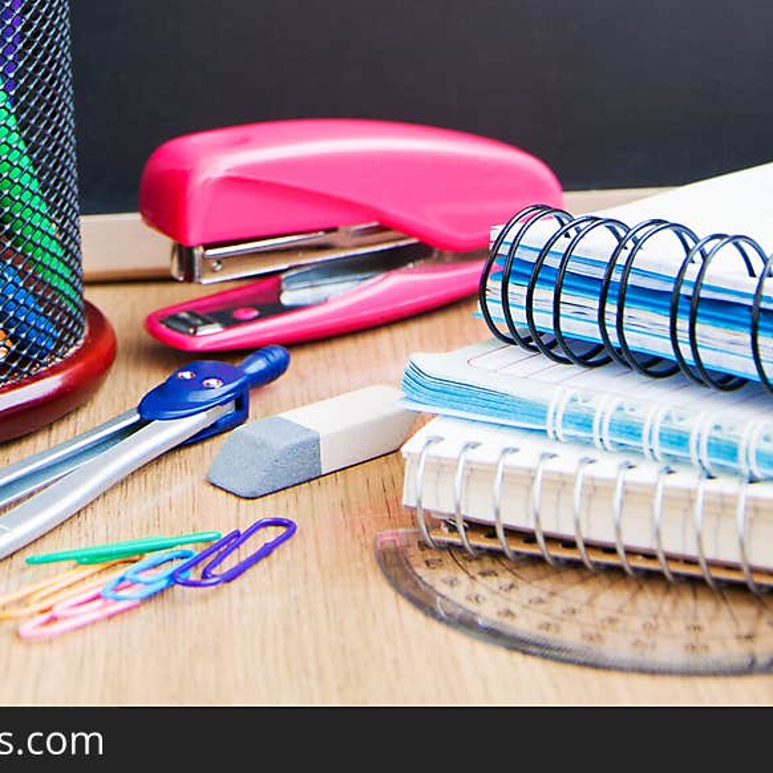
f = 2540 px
Of the two, point (534, 124) and point (17, 496), which one is farther back?

point (534, 124)

I need to know: is the white eraser over 1000 mm from the camera? (yes/no)

no

what is distance of point (209, 164) to the camera

~558 mm

